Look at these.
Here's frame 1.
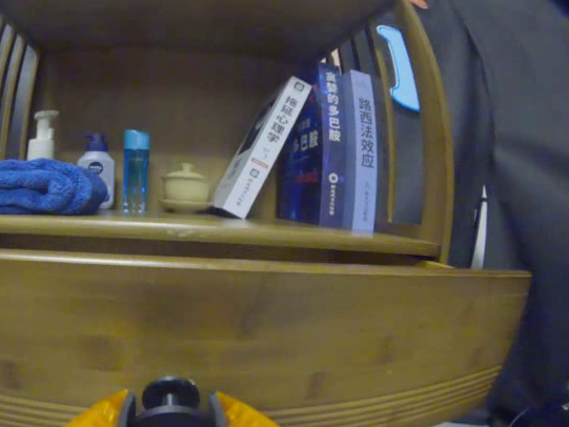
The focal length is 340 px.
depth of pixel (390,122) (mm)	436
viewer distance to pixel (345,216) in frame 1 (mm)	459
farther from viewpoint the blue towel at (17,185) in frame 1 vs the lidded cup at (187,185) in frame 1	lidded cup
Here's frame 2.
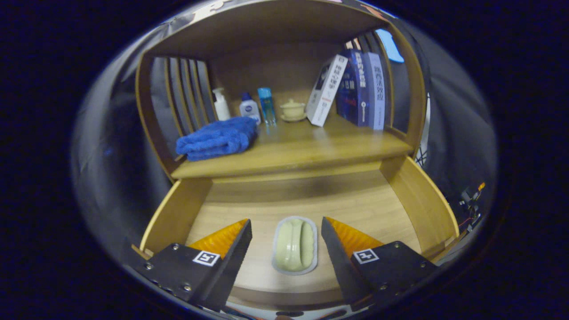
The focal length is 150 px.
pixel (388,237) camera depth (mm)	192
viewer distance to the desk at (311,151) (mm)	267
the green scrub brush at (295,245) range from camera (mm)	199
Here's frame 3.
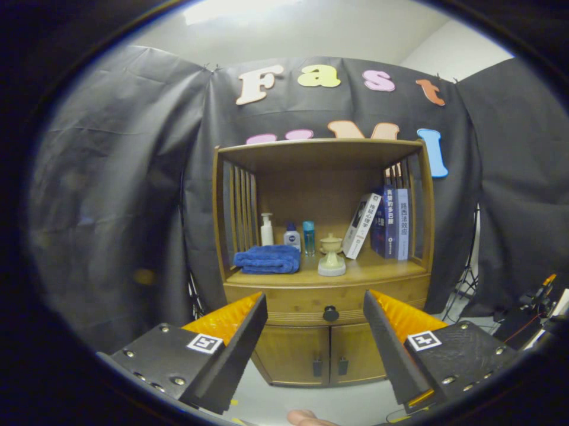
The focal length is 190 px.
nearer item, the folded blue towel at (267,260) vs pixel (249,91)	folded blue towel at (267,260)
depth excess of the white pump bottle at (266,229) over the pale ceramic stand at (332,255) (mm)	234
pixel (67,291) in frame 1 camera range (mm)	123
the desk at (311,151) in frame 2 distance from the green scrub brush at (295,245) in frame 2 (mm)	191
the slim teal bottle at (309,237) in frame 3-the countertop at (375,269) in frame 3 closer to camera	countertop
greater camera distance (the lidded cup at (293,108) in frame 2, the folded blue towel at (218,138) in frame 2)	lidded cup
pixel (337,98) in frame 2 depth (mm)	439
